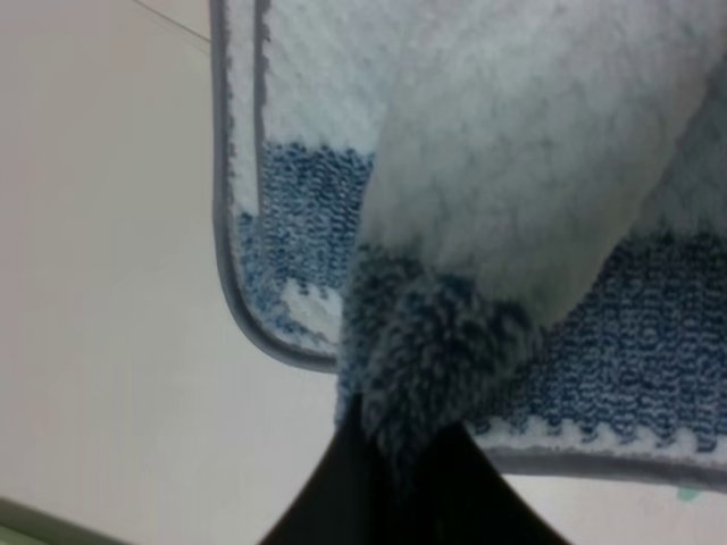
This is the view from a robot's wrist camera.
Input: Which one is closer to the lens, the surface at (337, 250) or the surface at (46, 164), in this image?
Output: the surface at (337, 250)
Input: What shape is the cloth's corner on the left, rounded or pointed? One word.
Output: Rounded
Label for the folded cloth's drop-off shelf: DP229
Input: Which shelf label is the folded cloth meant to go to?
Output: Shelf DP229
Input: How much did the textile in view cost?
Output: Can't tell from the photo.
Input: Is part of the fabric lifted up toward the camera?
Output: Yes, part of it is raised.
Input: Not the pixel distance, the real one: how far is the surface at (209, 385) from the spot at (225, 285), in centimeters?
Output: 4.1 centimetres
Input: With the surface at (641, 494) as zero, what's the depth of the surface at (209, 385), in centimeters?
Output: 4.8 centimetres
